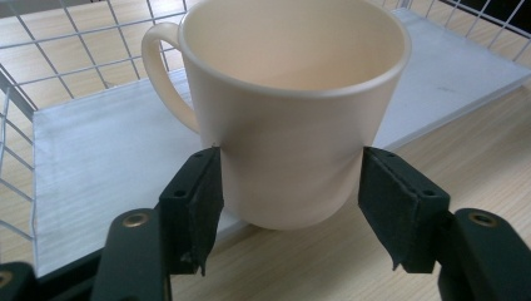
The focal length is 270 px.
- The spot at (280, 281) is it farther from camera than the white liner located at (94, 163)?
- nope
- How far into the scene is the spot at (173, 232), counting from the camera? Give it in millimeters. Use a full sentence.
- In camera coordinates, the spot at (173, 232) has a depth of 71 millimeters.
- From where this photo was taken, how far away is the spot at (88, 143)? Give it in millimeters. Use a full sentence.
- The camera is separated from the spot at (88, 143) by 181 millimeters.
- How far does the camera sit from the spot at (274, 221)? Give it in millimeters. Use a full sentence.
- Along the camera's viewing axis, the spot at (274, 221) is 136 millimeters out.
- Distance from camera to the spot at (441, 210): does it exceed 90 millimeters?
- nope
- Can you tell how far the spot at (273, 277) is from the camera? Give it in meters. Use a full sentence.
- The spot at (273, 277) has a depth from the camera of 0.143 meters.
